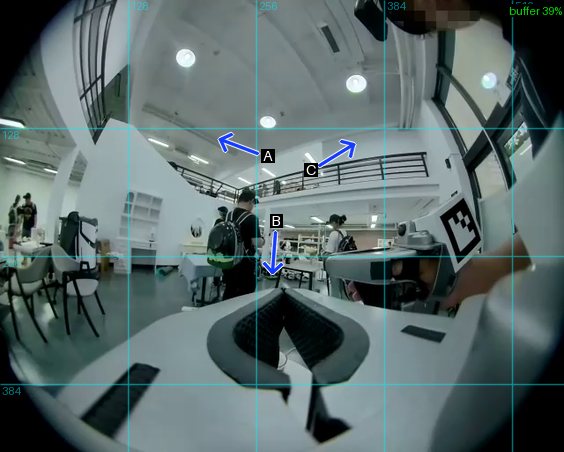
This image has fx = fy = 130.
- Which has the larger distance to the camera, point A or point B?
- Point A.
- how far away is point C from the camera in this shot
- 5.48 meters.
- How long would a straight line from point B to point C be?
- 7.04 meters.
